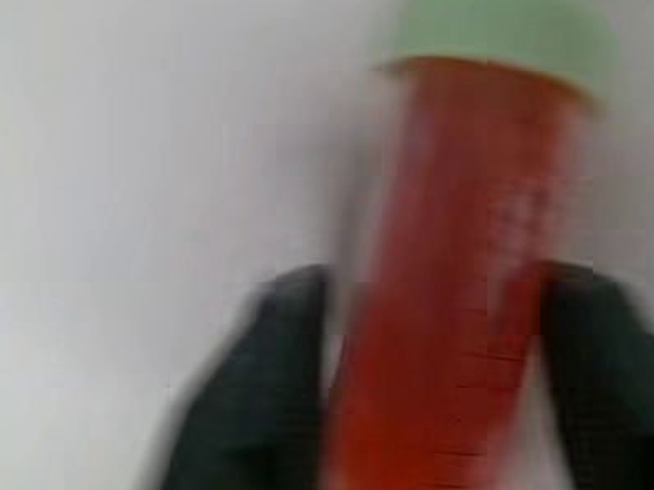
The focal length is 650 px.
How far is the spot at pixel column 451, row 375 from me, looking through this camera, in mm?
86 millimeters
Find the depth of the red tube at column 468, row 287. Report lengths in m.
0.084 meters
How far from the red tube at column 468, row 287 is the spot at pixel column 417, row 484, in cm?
2.8 centimeters
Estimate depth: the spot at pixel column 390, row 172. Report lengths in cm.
9.1 centimeters
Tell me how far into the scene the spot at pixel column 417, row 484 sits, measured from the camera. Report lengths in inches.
3.5 inches
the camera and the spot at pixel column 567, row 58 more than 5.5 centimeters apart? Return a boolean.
True
